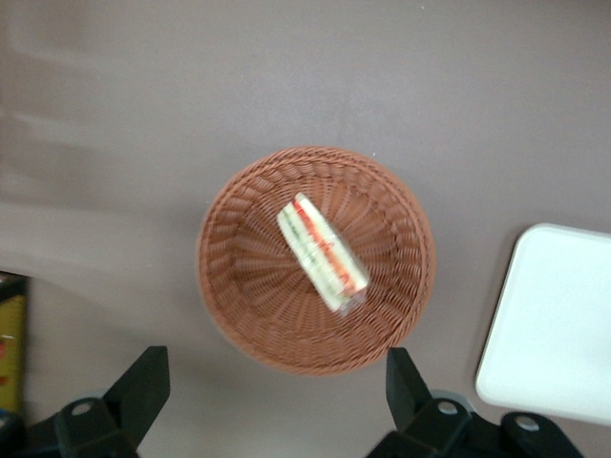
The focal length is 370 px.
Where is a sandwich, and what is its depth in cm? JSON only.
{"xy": [324, 250], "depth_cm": 41.3}
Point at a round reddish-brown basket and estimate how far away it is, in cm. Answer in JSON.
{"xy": [229, 287], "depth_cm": 49.8}
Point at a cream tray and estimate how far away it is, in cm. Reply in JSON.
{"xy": [555, 323], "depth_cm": 51.8}
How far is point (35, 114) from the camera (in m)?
0.49
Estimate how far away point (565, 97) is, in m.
0.46
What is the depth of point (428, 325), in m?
0.53
